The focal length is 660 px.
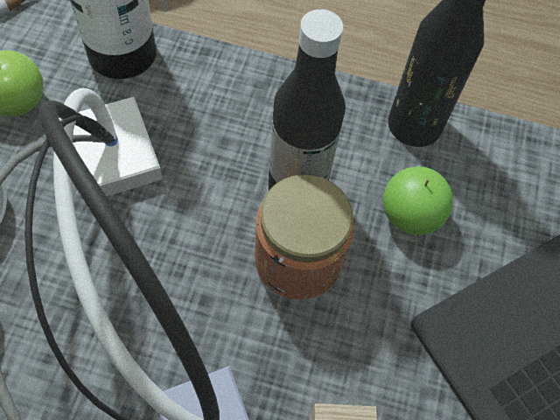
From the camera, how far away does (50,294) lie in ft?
1.98

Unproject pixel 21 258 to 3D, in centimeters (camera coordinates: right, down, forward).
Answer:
(-24.3, 4.6, 61.9)

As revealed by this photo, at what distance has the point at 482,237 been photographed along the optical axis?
0.65 meters

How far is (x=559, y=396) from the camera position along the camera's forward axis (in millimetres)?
573

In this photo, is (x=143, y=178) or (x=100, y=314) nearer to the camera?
(x=100, y=314)

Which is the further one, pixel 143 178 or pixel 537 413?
pixel 143 178

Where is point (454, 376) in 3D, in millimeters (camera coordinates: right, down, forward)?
(153, 146, 577)

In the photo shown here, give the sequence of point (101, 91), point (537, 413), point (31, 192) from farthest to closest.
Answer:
point (101, 91), point (537, 413), point (31, 192)

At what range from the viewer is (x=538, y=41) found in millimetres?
1816

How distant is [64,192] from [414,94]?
1.102 ft

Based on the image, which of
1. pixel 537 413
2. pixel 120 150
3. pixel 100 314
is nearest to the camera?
pixel 100 314

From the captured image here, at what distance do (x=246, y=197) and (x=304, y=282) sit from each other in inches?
5.17

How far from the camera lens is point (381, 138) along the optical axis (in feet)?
2.31

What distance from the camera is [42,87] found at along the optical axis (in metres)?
0.68

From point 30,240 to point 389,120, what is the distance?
42.3cm

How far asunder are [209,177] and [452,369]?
29.8cm

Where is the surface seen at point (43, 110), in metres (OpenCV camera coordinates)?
(-0.153, -0.064, 0.426)

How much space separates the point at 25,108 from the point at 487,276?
0.49 m

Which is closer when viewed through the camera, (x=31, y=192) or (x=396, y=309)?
(x=31, y=192)

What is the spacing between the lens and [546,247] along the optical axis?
640mm

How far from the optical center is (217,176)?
0.67 m

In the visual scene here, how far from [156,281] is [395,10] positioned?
1646 mm

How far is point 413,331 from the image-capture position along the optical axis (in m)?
0.60
